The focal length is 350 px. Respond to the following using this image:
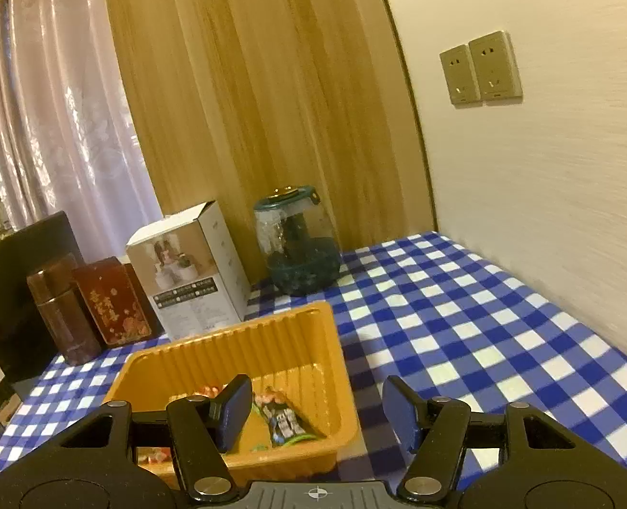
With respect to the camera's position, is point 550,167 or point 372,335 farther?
point 372,335

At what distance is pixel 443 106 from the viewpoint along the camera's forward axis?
0.544 metres

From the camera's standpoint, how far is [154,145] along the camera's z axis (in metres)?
0.594

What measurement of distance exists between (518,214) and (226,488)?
492 millimetres

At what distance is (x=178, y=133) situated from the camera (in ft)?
1.950

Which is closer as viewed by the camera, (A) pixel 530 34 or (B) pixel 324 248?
(A) pixel 530 34

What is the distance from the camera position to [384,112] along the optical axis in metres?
0.636

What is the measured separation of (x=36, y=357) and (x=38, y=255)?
28.7 cm

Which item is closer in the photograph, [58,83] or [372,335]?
[372,335]

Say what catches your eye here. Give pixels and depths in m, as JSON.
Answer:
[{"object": "wood panel", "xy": [261, 85], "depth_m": 0.592}, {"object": "pale curtain", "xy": [30, 133], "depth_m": 1.232}]

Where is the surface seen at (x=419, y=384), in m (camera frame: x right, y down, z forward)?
(0.108, 0.129, 0.335)

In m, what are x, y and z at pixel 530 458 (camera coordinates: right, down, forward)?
(0.044, 0.040, 0.054)

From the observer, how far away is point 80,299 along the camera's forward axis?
1.853 feet

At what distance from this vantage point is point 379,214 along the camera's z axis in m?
0.697

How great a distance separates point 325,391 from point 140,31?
67.7 centimetres

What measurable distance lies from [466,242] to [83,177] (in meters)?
1.552

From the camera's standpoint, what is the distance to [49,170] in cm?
131.2

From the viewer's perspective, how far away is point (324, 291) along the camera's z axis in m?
0.589
